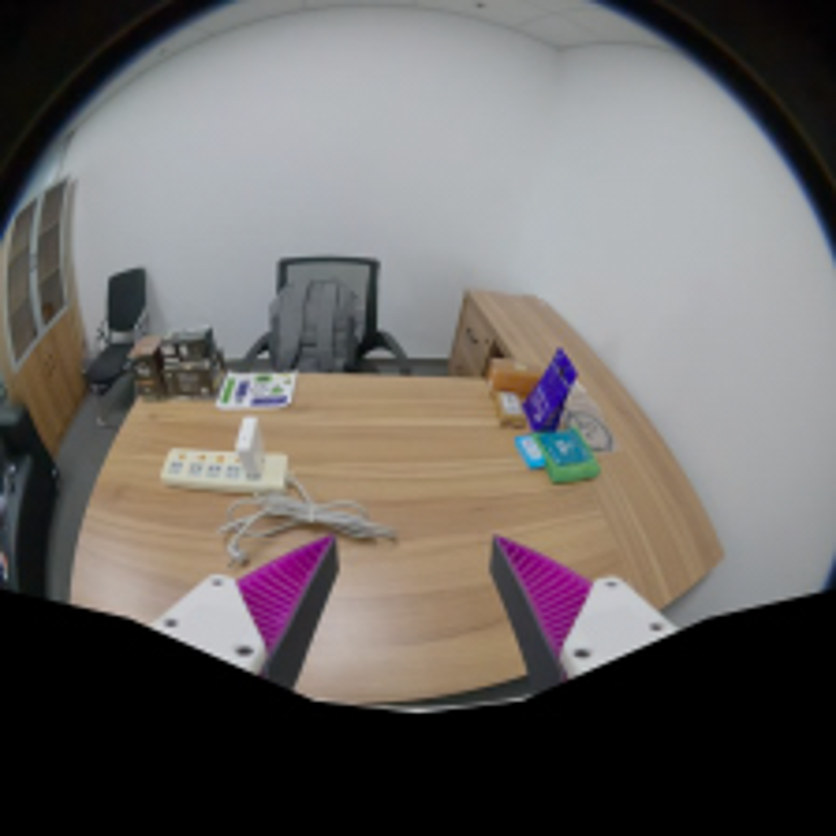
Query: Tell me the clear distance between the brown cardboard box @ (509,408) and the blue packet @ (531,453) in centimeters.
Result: 5.2 cm.
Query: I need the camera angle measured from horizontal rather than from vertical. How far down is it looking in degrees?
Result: 42°.
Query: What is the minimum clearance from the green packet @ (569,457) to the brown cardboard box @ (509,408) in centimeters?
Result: 5.3 cm.
